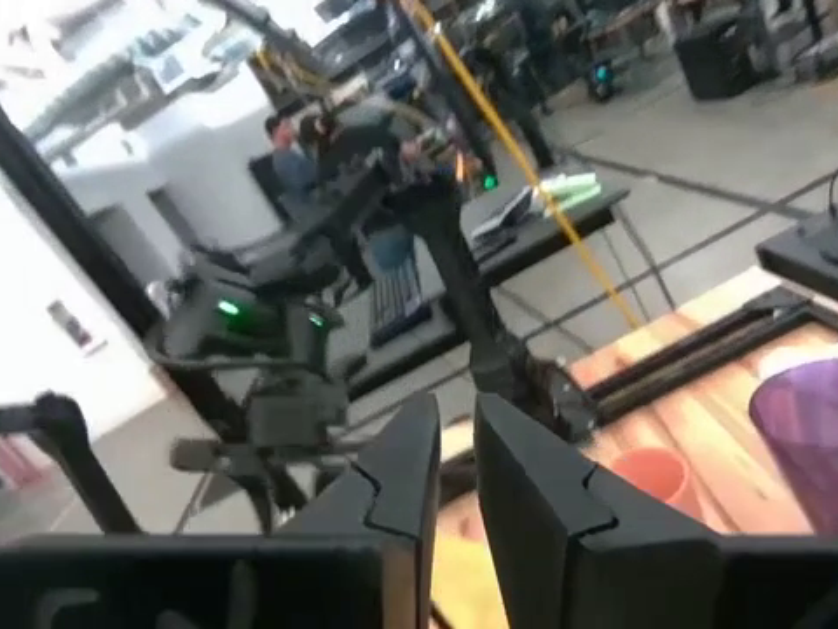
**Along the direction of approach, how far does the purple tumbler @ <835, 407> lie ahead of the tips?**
That'd be 26.2 centimetres.

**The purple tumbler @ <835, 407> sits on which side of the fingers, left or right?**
Right, judging by the image.

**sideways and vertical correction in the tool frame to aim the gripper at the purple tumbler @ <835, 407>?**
Move the gripper 29.9 centimetres right and 14.7 centimetres down.

